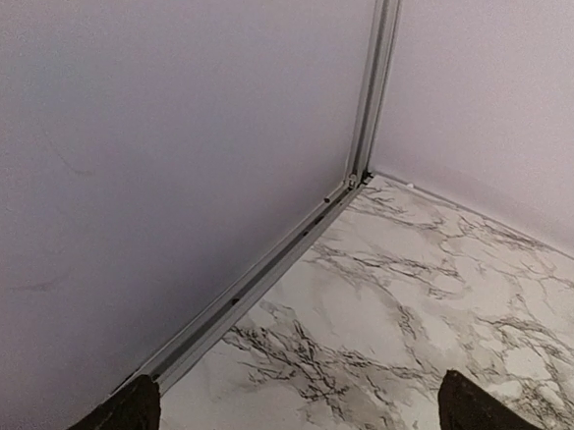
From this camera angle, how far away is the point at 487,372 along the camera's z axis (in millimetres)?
239

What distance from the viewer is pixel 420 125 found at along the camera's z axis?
483 mm

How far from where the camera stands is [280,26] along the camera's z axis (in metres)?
0.27

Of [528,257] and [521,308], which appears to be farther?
[528,257]

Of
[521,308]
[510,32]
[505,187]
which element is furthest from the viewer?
[505,187]

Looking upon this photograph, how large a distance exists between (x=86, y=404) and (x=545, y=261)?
1.861 feet

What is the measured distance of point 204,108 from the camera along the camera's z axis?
235 millimetres

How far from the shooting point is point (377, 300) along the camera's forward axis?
307 mm

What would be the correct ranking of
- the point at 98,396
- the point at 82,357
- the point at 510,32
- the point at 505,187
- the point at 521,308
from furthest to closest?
the point at 505,187 → the point at 510,32 → the point at 521,308 → the point at 98,396 → the point at 82,357

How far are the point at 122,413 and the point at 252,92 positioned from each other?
0.844 ft

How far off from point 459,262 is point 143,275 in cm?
34.2

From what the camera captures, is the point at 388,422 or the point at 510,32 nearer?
the point at 388,422

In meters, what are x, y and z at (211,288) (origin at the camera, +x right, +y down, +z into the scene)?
(-0.077, 0.074, 0.326)

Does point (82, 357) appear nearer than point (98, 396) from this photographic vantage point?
Yes

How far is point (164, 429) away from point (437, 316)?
263 mm

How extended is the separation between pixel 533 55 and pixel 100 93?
49.8 centimetres

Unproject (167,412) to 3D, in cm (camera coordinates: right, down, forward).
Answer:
(-8.8, 14.4, 20.3)

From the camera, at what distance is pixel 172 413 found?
20.3 centimetres

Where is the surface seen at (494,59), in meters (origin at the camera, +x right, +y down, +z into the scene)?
(0.290, -0.222, 0.369)

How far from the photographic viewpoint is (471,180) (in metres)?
0.47

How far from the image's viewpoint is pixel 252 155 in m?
0.31

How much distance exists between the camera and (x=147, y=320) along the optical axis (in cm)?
25.6

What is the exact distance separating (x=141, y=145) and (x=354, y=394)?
23.6 cm
